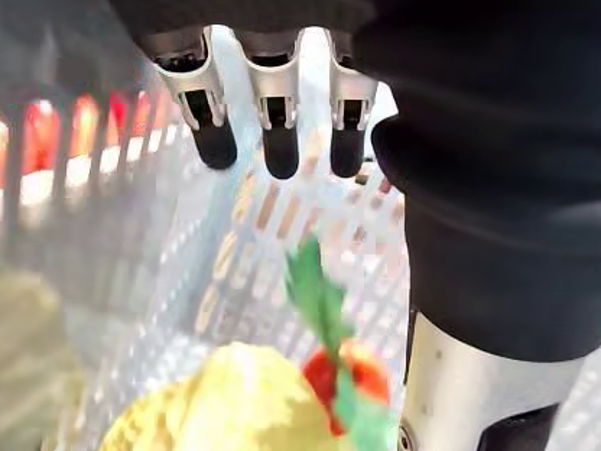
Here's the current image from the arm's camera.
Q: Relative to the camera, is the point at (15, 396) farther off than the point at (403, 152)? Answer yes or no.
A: yes
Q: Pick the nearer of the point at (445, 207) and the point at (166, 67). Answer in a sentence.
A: The point at (445, 207) is nearer the lens.
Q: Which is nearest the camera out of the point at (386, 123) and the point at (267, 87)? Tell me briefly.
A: The point at (386, 123), I think.
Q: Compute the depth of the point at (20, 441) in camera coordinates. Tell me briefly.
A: Roughly 0.169m from the viewpoint.
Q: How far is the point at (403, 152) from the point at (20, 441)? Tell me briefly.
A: About 0.183m apart.
